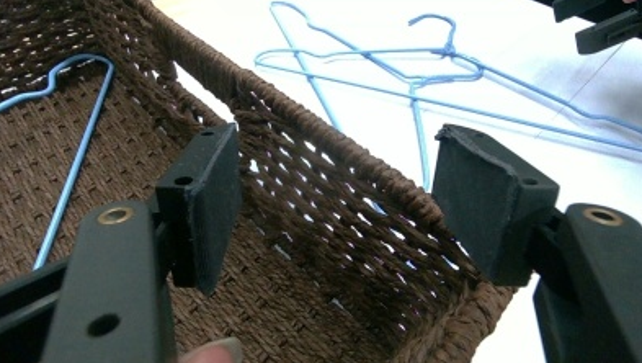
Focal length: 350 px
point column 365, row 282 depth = 0.181 m
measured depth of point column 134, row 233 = 0.069 m
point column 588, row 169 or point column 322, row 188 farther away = Point column 588, row 169
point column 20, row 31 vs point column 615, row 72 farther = Point column 615, row 72
